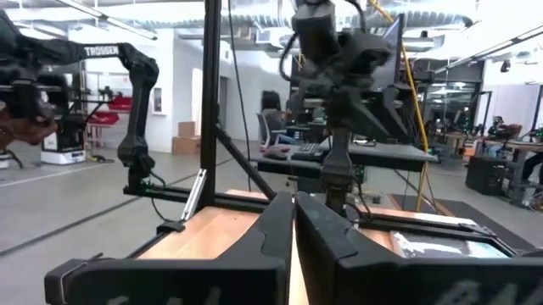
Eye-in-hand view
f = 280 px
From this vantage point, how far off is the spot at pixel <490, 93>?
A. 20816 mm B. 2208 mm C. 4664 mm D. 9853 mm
C
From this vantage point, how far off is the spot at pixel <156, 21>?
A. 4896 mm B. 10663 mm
A
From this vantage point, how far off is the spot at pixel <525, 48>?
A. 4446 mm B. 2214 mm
A
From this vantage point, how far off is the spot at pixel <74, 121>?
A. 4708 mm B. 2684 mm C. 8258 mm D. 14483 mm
A
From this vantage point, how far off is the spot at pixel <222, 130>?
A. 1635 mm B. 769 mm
B
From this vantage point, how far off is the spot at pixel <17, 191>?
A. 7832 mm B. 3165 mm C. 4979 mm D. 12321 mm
B
